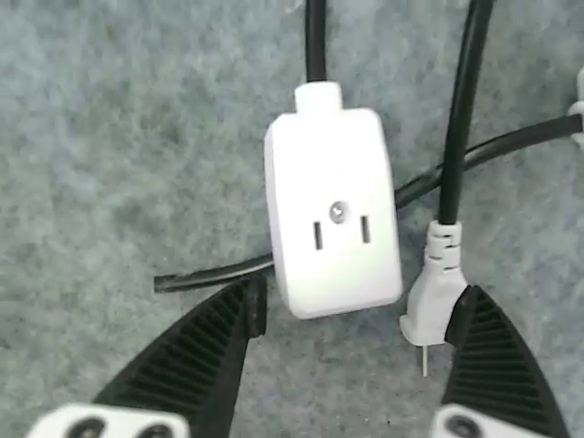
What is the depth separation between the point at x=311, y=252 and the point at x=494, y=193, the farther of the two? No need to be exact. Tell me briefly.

0.03 m behind.

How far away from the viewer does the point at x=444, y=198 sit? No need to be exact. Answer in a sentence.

It's 0.12 m away.

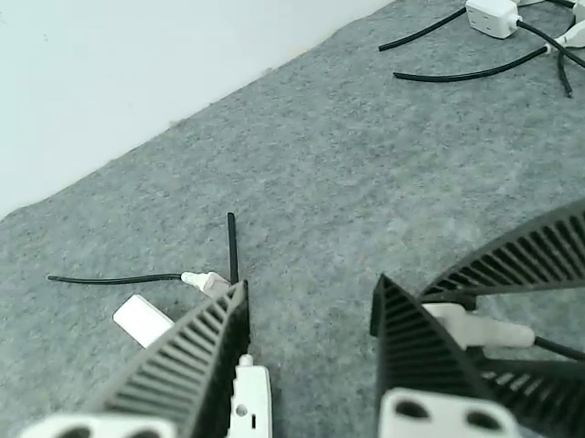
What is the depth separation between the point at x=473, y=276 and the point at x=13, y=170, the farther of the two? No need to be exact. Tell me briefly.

0.28 m behind.

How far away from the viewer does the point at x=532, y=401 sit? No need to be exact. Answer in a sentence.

It's 0.11 m away.

